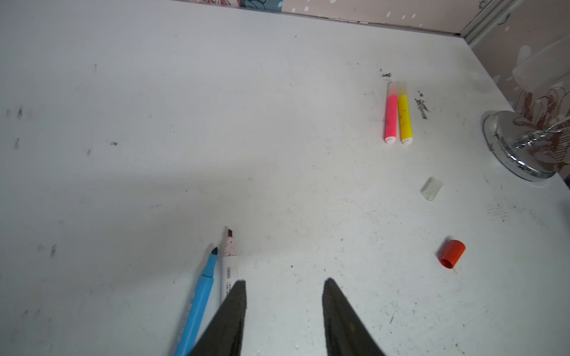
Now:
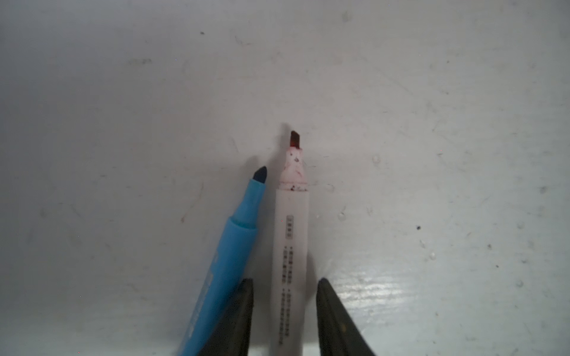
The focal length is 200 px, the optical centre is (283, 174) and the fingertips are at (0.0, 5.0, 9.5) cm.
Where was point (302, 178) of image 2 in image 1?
[234, 249]
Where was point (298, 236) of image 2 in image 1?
[233, 276]
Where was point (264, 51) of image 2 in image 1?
[215, 196]
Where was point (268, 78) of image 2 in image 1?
[217, 207]
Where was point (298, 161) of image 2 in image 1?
[231, 242]
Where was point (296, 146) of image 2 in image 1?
[230, 236]
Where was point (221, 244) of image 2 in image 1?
[196, 288]
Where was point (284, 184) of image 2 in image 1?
[225, 253]
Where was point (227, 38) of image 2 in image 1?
[198, 192]
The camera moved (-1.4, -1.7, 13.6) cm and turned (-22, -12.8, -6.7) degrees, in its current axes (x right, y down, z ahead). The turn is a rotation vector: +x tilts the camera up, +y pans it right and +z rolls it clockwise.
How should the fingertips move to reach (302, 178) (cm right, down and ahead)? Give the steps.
Same point in image 1: (234, 249)
Lens distortion: small
With the camera's turn undone = (234, 249) rotated by (22, 12.8, 6.7) degrees = (278, 165)
Disparity in x = 278 − 302 = -24 px
Pixels from centre = 278 − 283 = -5 px
Depth = (focal length × move right − pixels from centre × move ahead) / disparity = (200 × (-1.4) − (-5) × 13.6) / (-24) = (-280 − (-68)) / (-24) = -212 / (-24) = 8.8 cm
Right of the camera = (x − centre x) × depth / focal length = (302 − 283) × 8.8 / 200 = 0.8 cm
Down from the camera = (y − centre y) × depth / focal length = (178 − 174) × 8.8 / 200 = 0.2 cm
From the fingertips = (right, down, depth) − fingertips = (0.8, 0.2, 8.8) − (0.0, 5.0, 9.5) = (0.8, -4.8, -0.7) cm
Between the fingers? no
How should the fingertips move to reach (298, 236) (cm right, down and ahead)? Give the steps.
Same point in image 1: (233, 276)
Lens distortion: small, but non-square pixels can throw off triangulation
Estimated depth ≈ 8.8 cm
Right of the camera = (x − centre x) × depth / focal length = (298 − 283) × 8.8 / 200 = 0.7 cm
Down from the camera = (y − centre y) × depth / focal length = (236 − 174) × 8.8 / 200 = 2.7 cm
From the fingertips = (right, down, depth) − fingertips = (0.7, 2.7, 8.8) − (0.0, 5.0, 9.5) = (0.7, -2.3, -0.7) cm
Between the fingers? no
